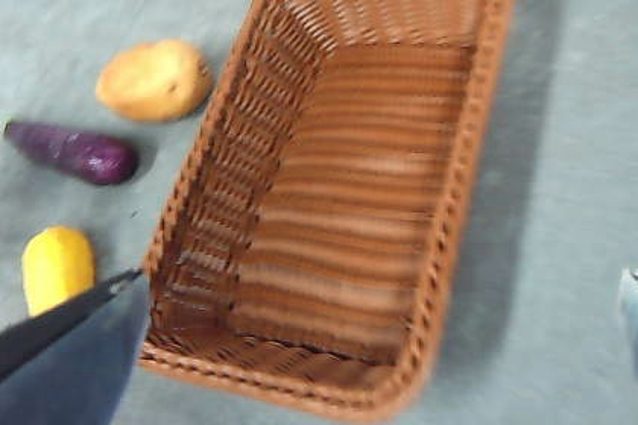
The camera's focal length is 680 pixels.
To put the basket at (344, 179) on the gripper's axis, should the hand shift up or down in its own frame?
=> down
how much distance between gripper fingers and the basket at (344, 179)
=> 33.4 centimeters
